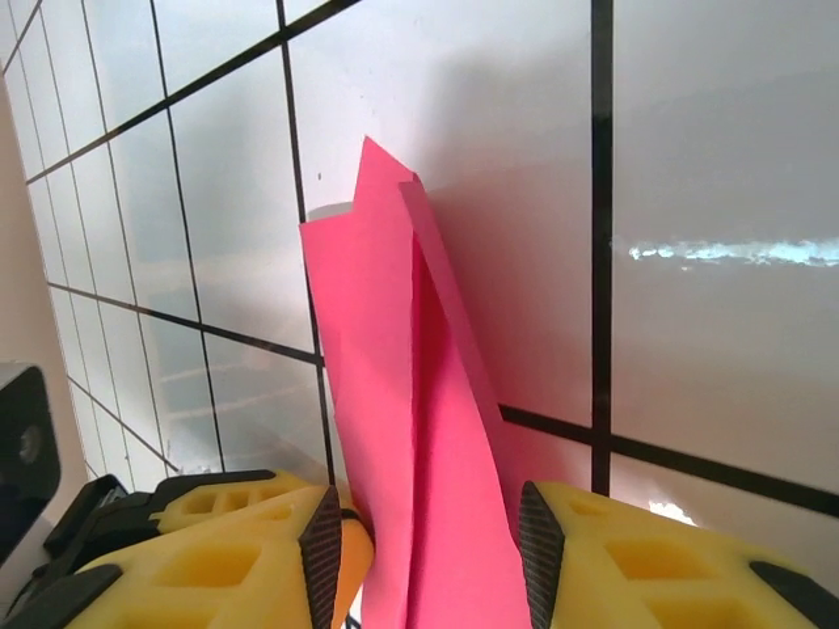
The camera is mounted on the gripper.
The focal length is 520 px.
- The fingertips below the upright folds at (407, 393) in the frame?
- Yes
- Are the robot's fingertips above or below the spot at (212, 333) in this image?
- Below
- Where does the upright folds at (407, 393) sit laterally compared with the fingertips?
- Left: 5 millimeters
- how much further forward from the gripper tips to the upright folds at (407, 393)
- 41 millimeters
